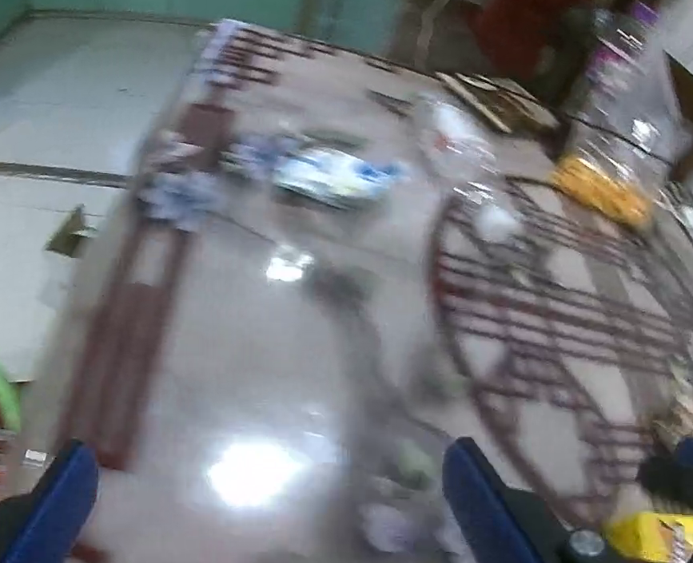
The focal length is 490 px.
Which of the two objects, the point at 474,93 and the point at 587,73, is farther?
the point at 474,93

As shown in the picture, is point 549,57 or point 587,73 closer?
point 587,73

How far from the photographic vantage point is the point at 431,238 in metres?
0.412

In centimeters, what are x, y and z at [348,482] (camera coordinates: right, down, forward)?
(0.4, 11.0, 25.5)

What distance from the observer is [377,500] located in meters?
0.253

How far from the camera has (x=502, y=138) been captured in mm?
597

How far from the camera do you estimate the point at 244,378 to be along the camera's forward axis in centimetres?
27.6

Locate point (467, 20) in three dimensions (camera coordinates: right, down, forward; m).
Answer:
(0.305, -0.619, 1.032)

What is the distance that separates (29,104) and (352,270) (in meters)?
1.796

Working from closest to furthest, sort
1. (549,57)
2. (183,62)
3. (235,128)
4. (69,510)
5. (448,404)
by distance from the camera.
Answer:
(69,510), (448,404), (235,128), (549,57), (183,62)

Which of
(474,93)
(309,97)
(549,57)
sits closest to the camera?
(309,97)

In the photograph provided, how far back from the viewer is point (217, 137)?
16.44 inches

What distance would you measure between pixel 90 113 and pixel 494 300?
169.0 centimetres

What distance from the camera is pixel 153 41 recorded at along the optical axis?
6.671 feet

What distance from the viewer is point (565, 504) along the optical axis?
0.937ft

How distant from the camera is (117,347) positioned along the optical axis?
26.2cm

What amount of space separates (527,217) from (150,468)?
425mm

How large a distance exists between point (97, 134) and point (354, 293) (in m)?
1.517

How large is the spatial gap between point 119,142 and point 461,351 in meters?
1.516

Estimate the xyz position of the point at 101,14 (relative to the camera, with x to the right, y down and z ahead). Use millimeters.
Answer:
(-1245, -1467, 2115)

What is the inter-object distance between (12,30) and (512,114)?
2563 mm

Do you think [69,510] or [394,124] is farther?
[394,124]

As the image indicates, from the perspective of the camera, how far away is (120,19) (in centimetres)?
215.3
